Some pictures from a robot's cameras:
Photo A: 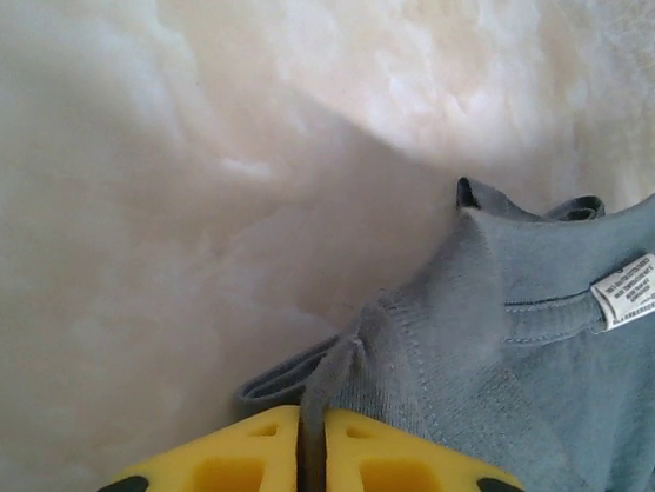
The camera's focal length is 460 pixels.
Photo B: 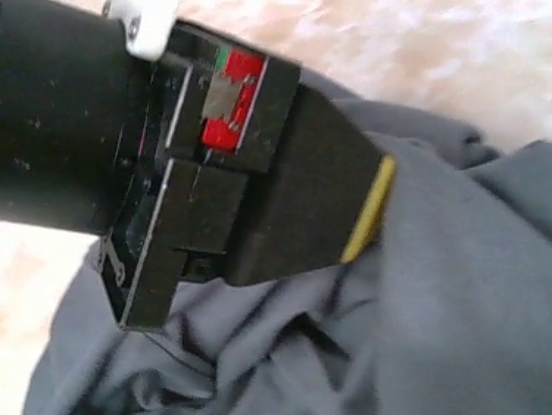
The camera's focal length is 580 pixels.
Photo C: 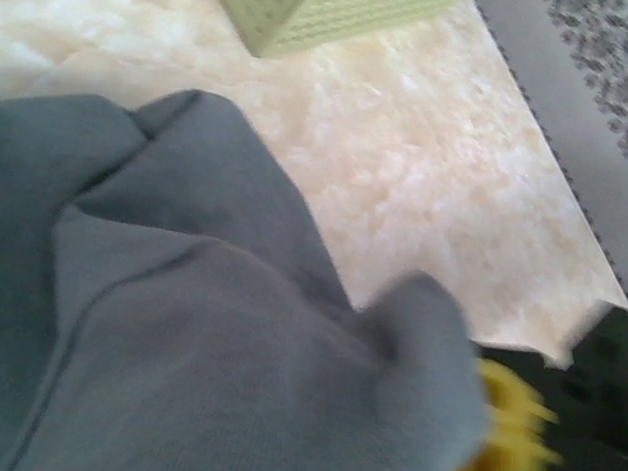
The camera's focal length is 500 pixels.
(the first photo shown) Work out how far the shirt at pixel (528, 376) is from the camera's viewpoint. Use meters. approx. 0.135 m
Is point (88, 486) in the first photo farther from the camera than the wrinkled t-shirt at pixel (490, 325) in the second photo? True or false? false
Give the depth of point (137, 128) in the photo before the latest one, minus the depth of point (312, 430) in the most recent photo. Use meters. 0.055 m
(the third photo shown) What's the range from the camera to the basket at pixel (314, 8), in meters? approx. 0.358 m
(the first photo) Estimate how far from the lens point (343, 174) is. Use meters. approx. 0.132 m
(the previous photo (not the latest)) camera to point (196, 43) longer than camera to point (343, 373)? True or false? false
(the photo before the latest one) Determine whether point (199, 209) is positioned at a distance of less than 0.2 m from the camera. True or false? true
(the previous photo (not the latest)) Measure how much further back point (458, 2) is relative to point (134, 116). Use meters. approx. 0.299 m
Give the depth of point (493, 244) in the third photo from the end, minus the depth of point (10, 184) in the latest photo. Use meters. -0.069 m
